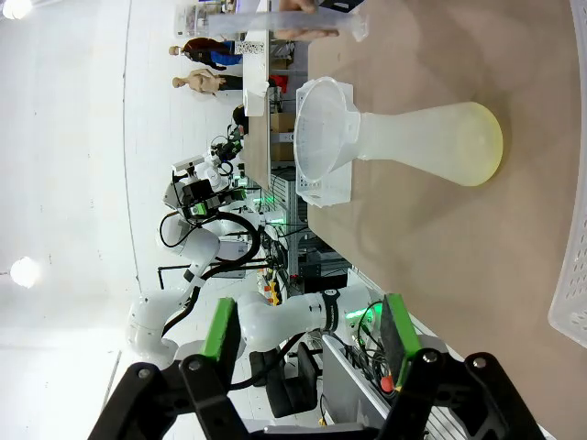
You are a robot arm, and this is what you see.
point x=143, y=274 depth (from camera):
16 ft
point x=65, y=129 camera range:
13 ft
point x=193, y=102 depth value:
15 ft
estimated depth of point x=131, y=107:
14 ft
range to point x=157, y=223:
16 ft
